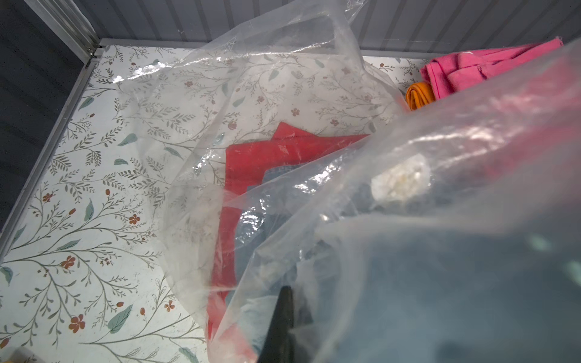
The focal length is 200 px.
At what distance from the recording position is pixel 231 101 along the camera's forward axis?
376 mm

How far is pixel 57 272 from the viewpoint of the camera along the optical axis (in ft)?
0.88

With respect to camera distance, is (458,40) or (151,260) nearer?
(151,260)

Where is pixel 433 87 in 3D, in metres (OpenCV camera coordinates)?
(0.236, -0.144, 0.333)

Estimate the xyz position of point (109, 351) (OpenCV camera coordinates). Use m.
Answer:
(-0.215, 0.191, 0.241)

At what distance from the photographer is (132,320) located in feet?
0.83

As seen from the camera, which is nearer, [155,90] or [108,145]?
[108,145]

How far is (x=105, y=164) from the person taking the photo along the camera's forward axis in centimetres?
32.5

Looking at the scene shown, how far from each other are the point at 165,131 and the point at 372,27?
45.3 centimetres

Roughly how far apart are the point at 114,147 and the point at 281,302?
39.8 centimetres

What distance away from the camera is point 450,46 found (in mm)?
458

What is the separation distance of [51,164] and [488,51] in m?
0.74

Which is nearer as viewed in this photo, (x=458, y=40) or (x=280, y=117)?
(x=280, y=117)

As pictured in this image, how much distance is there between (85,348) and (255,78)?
1.453ft

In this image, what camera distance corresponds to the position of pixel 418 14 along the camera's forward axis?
1.319 feet

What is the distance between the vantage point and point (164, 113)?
0.36 metres

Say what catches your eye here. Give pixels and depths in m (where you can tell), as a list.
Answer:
- bag [346, 195]
- orange trousers [418, 94]: 0.353 m
- red trousers [267, 157]

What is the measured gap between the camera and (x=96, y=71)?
39.2cm
